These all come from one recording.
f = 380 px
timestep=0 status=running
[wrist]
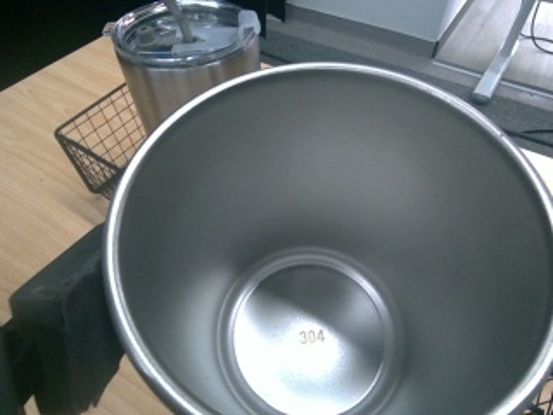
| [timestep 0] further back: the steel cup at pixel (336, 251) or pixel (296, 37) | Pixel (296, 37) |
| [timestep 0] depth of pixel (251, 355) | 10.1 centimetres |
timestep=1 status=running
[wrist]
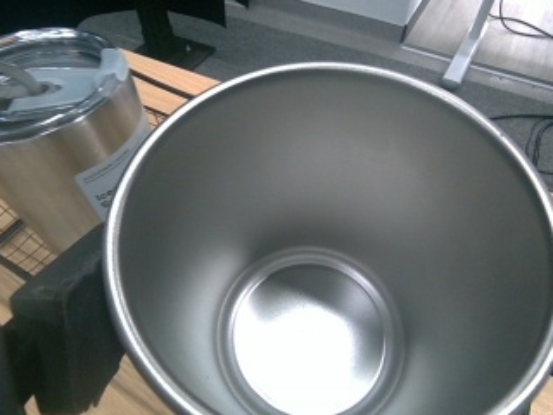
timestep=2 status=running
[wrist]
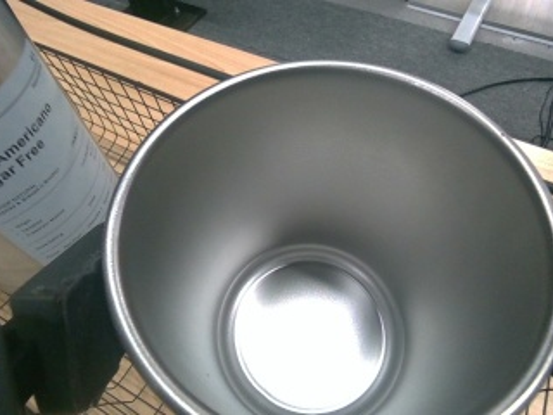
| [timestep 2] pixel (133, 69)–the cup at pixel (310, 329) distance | 31.7 centimetres |
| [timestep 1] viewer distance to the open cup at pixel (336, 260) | 11.5 centimetres |
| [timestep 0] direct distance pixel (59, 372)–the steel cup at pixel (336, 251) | 7.6 centimetres |
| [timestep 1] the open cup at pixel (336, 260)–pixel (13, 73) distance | 16.2 centimetres |
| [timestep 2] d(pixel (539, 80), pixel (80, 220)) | 150.4 centimetres |
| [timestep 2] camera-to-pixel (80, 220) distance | 18.0 centimetres |
